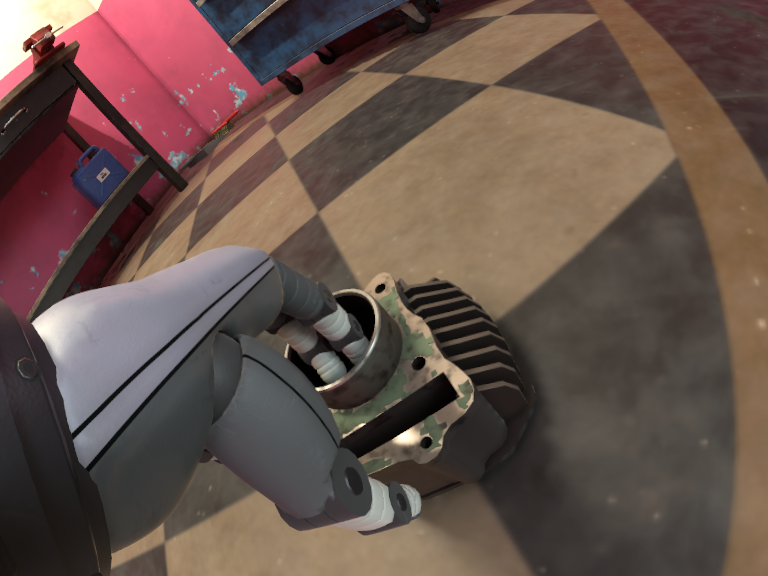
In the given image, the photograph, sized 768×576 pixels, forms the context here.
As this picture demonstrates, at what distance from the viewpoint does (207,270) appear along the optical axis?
0.085 metres

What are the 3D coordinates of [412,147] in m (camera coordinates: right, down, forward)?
(0.039, -0.193, 0.483)

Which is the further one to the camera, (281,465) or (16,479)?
(281,465)

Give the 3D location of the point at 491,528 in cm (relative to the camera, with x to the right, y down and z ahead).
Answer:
(6.0, 13.3, 16.9)

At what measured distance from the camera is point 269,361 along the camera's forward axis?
7.7 centimetres

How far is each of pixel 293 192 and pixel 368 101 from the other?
0.296 meters

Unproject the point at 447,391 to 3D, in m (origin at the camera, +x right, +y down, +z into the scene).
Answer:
(0.032, 0.052, 0.179)

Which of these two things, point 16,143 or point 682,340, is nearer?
point 682,340

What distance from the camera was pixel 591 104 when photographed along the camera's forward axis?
340 mm

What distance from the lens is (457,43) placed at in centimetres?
72.1

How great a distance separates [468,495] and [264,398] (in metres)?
0.170

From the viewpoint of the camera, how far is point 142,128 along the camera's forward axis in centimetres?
176.7

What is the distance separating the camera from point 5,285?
3.717 ft

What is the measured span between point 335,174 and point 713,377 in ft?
1.788

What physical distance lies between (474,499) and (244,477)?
160mm

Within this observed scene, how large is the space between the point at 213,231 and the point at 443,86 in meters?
0.564

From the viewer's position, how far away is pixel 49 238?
1.342 meters

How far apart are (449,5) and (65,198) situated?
2068 millimetres

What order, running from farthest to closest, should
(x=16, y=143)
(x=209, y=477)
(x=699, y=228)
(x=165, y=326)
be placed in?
(x=16, y=143) → (x=209, y=477) → (x=699, y=228) → (x=165, y=326)

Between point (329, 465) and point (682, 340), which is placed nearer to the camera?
point (329, 465)

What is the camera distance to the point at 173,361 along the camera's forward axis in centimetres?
5.5

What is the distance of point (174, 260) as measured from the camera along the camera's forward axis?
2.690ft

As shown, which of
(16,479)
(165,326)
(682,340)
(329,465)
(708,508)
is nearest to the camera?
(16,479)
